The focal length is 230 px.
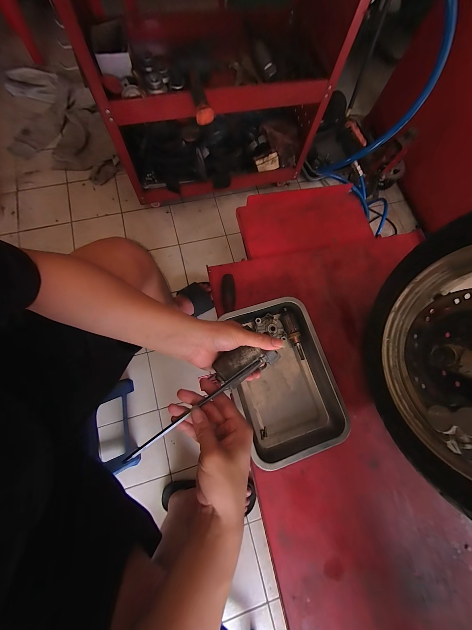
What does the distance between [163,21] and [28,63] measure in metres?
0.92

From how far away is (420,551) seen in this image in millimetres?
449

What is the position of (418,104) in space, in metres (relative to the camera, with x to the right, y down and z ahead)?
(0.300, -0.344, 0.378)

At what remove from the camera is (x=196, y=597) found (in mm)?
223

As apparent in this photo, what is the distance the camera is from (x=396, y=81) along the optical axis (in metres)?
0.98

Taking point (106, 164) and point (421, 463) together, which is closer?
point (421, 463)

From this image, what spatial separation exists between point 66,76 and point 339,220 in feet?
4.98

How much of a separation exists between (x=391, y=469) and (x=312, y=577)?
0.823 feet

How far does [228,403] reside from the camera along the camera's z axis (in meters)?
0.31

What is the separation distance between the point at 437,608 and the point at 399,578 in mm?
80

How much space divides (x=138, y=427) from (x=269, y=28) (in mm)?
1423

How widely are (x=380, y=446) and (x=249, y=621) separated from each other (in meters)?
0.65

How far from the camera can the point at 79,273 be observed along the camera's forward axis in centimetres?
29.9

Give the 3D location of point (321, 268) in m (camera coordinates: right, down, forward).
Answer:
(0.218, -0.117, 0.588)

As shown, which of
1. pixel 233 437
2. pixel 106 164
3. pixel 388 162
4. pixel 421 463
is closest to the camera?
pixel 233 437

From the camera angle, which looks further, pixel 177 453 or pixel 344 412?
pixel 177 453

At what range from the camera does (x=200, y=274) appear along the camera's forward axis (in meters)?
0.91

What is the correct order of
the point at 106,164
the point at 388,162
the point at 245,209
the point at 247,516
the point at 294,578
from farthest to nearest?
the point at 106,164, the point at 388,162, the point at 247,516, the point at 245,209, the point at 294,578

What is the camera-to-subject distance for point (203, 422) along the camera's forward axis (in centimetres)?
29.7

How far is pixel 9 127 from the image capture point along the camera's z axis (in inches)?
41.39

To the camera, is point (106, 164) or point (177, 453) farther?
point (106, 164)

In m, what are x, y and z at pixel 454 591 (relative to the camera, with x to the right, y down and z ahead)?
(0.412, 0.522, 0.435)

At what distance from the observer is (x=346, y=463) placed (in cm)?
47.1
